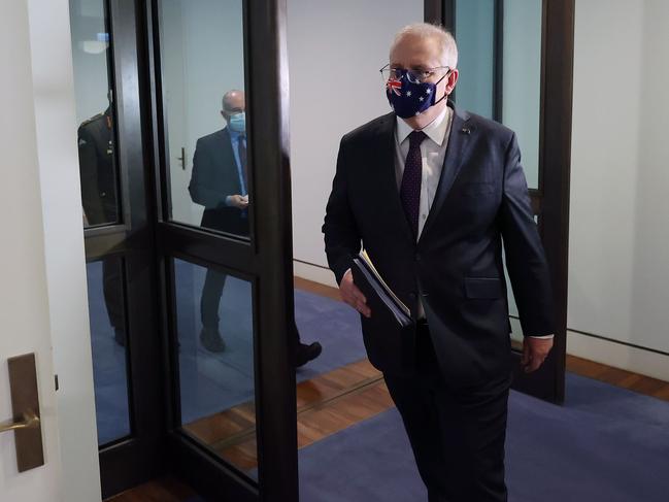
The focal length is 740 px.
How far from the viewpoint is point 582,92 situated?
11.3ft

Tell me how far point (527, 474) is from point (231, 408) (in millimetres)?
1048

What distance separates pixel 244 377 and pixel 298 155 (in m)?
3.46

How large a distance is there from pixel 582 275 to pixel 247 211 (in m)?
2.12

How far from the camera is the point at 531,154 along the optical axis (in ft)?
10.4

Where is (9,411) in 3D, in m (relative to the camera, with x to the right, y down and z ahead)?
(-0.51, 0.25, 1.18)

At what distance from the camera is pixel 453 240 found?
5.65 feet

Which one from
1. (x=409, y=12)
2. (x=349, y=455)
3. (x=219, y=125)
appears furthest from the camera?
(x=409, y=12)

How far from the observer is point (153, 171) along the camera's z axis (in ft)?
7.99

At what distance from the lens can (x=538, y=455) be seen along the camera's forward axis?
271cm

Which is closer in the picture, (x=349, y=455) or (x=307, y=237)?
(x=349, y=455)

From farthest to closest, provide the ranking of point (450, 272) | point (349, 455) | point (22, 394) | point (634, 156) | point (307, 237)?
point (307, 237)
point (634, 156)
point (349, 455)
point (450, 272)
point (22, 394)

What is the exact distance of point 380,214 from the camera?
71.5 inches

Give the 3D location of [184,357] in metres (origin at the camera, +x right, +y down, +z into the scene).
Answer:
(-0.51, 0.36, 2.52)

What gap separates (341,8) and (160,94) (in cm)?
287

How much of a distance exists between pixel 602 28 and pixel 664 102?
450 mm

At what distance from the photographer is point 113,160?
2357mm

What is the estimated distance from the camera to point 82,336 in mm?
1994

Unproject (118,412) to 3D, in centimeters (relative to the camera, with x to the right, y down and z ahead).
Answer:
(-73, 55, 251)

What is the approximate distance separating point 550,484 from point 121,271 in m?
1.59

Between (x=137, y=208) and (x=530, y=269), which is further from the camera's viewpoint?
(x=137, y=208)

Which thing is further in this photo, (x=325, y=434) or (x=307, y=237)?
(x=307, y=237)

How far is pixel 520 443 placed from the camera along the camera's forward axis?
2.80 m
